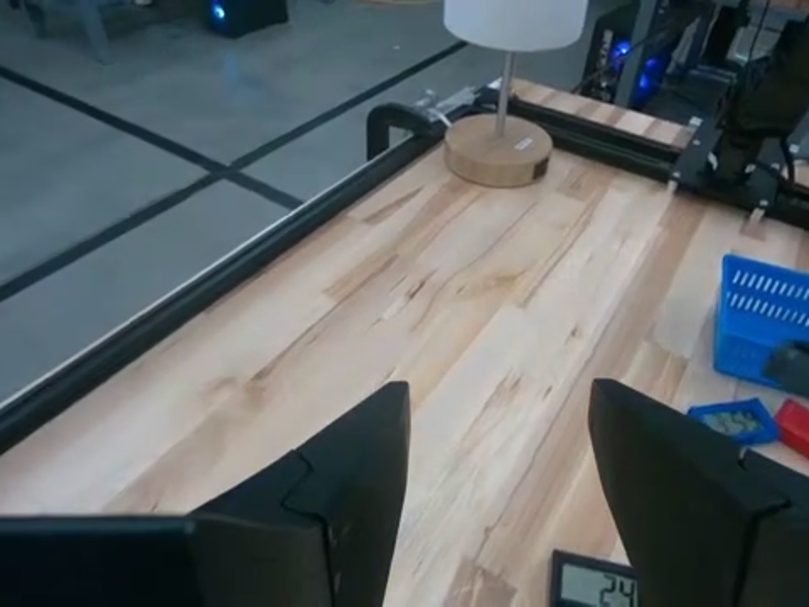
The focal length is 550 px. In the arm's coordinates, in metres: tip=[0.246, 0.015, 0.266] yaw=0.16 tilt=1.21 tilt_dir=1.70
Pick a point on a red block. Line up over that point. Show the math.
Red block: at (808, 430)
Spot straight below the gripper: below the picture
Offset right in the picture ≈ 0.291 m
Offset up in the picture ≈ 0.194 m
Picture right, in the arm's axes = (cos(yaw), sin(yaw)) = (cos(0.16), sin(0.16)) = (0.987, 0.159)
Picture up, in the arm's axes = (-sin(yaw), cos(yaw)) = (-0.159, 0.987)
Move = offset right × picture right + offset up × picture up = 0.291 × (0.987, 0.159) + 0.194 × (-0.159, 0.987) = (0.256, 0.238) m
Goal = tip + move = (0.246, 0.015) + (0.256, 0.238) = (0.502, 0.253) m
Length of the move = √(0.256² + 0.238²) = 0.350 m
Already lined up (within 0.02 m)? 0.350 ≥ 0.02, so no
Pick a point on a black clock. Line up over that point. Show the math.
Black clock: at (594, 582)
Spot straight below the gripper: below the picture
Offset right in the picture ≈ 0.099 m
Offset up in the picture ≈ 0.077 m
Picture right, in the arm's axes = (cos(yaw), sin(yaw)) = (cos(0.16), sin(0.16)) = (0.987, 0.159)
Picture up, in the arm's axes = (-sin(yaw), cos(yaw)) = (-0.159, 0.987)
Move = offset right × picture right + offset up × picture up = 0.099 × (0.987, 0.159) + 0.077 × (-0.159, 0.987) = (0.085, 0.092) m
Goal = tip + move = (0.246, 0.015) + (0.085, 0.092) = (0.331, 0.107) m
Length of the move = √(0.085² + 0.092²) = 0.125 m
Already lined up (within 0.02 m)? 0.125 ≥ 0.02, so no
